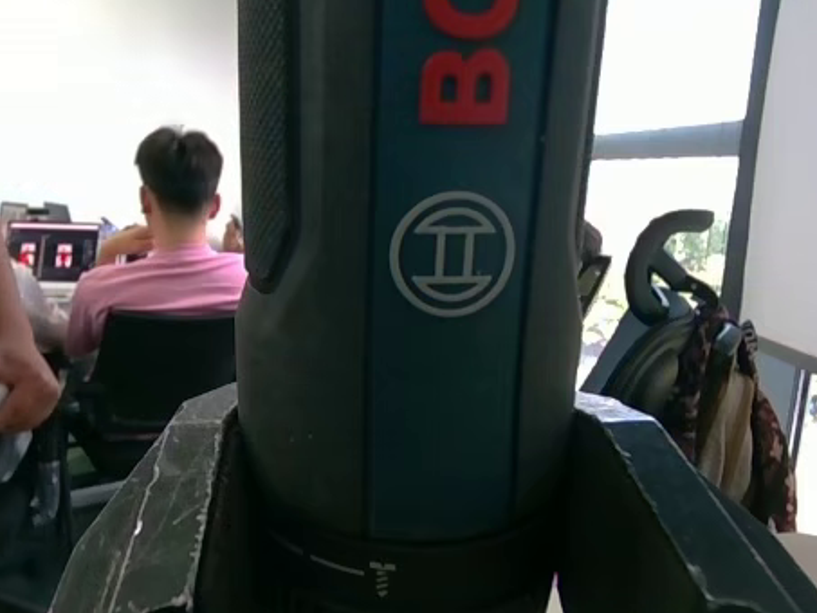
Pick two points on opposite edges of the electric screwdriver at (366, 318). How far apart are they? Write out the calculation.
Actual span: about 3.4 cm
Edge pixels: (238, 318), (579, 320)
Span in pixels = sqrt((579 - 238)^2 + (320 - 318)^2) = 341 px
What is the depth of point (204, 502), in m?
0.065
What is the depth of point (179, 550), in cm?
6.0
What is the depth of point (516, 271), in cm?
6.4
